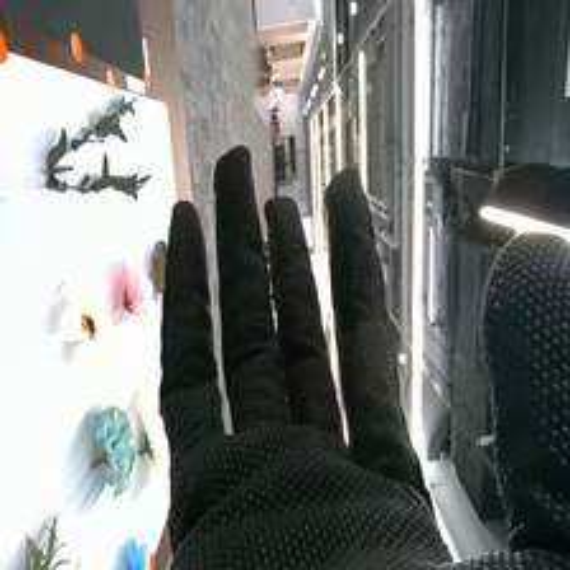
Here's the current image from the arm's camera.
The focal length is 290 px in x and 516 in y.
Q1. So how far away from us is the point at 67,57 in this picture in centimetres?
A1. 25.3cm

